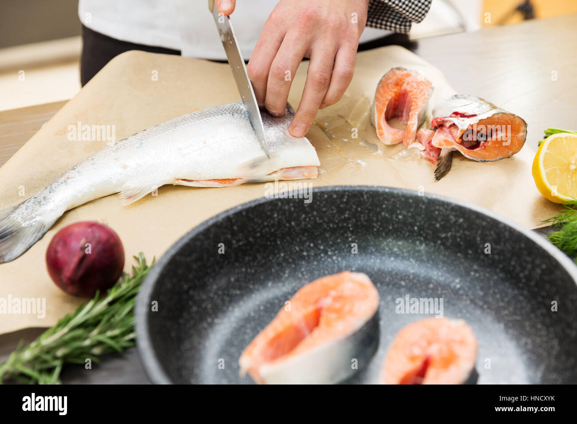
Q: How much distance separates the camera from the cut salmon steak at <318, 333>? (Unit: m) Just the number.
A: 0.56
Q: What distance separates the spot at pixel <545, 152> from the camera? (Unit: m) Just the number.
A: 0.76
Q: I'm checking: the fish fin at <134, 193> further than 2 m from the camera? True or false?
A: false
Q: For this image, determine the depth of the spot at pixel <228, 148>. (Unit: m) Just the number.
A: 0.84
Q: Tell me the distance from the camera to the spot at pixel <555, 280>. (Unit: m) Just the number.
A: 0.58
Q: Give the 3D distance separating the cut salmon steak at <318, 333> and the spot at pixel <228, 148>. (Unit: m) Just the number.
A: 0.33
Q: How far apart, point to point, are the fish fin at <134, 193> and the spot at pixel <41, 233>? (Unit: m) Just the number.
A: 0.10
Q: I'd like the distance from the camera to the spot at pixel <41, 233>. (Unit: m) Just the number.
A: 0.75
